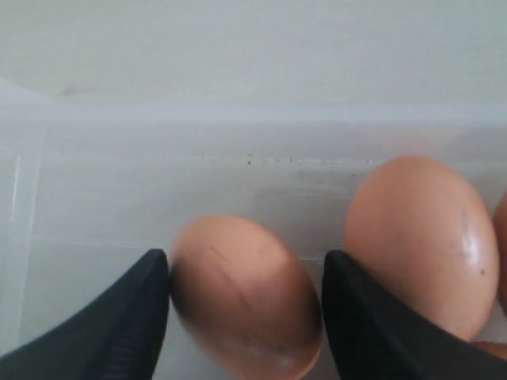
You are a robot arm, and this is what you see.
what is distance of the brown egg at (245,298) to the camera The brown egg at (245,298) has a depth from the camera of 103 millimetres.
